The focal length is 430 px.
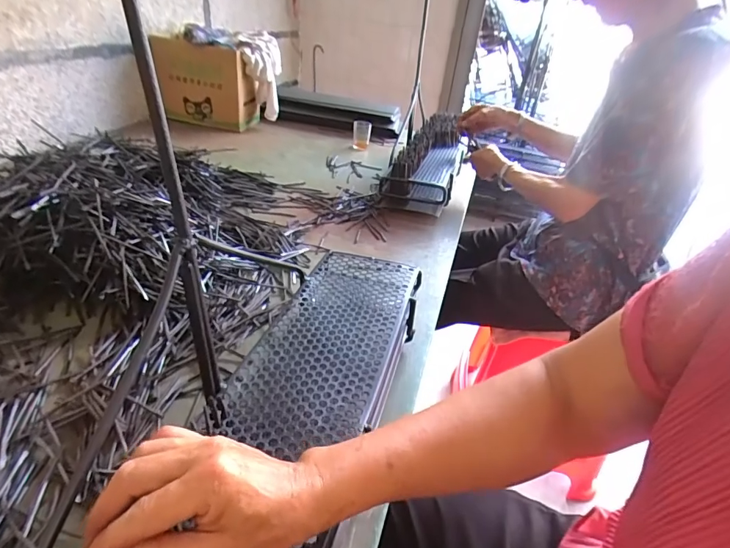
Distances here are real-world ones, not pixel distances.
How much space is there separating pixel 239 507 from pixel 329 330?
0.909ft

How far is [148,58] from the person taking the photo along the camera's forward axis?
0.271m

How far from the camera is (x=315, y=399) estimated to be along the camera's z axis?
1.359ft

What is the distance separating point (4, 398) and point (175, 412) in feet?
0.627

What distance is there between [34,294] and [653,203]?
99.0cm

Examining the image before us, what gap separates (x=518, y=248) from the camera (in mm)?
1052

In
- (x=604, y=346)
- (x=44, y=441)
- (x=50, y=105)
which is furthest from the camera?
(x=50, y=105)

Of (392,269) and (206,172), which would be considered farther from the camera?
(206,172)

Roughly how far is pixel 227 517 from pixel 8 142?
1246 mm

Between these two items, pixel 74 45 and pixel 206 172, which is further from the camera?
pixel 74 45

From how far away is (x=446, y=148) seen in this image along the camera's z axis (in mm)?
1189

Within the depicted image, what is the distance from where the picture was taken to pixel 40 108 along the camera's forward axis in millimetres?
1119

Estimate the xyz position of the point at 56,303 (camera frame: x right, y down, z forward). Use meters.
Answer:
(-0.447, 0.042, 0.628)

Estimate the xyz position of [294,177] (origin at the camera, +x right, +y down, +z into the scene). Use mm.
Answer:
(-189, -257, 1156)

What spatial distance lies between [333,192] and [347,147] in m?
0.390

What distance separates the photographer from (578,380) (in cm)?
31.0

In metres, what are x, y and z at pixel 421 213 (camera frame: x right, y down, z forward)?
(0.131, -0.141, 1.010)

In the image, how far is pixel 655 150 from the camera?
0.693 m

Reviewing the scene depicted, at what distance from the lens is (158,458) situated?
9.75 inches

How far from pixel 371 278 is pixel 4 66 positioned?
108.0 cm

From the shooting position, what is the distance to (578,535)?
0.394 m

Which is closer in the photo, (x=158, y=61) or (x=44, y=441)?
(x=44, y=441)

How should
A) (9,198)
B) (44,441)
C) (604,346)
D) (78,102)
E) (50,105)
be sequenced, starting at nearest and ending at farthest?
(604,346) < (44,441) < (9,198) < (50,105) < (78,102)
